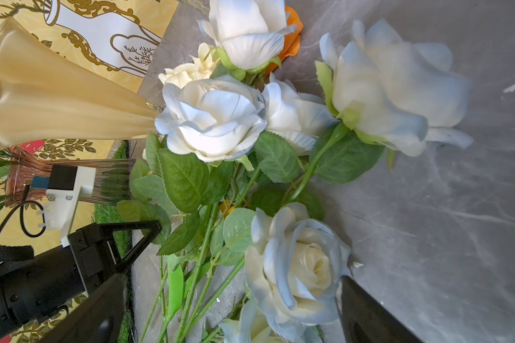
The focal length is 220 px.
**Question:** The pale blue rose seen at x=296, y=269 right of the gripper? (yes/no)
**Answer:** Yes

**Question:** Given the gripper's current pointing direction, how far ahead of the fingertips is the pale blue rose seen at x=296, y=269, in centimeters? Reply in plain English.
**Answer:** The remaining forward travel before the fingers are even with the pale blue rose seen at x=296, y=269 is 3.8 centimeters.

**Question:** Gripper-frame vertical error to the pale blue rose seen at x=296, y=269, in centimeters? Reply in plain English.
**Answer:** For the arm to point straight at the pale blue rose seen at x=296, y=269, its up/down shift in gripper coordinates is 3.6 centimeters down.

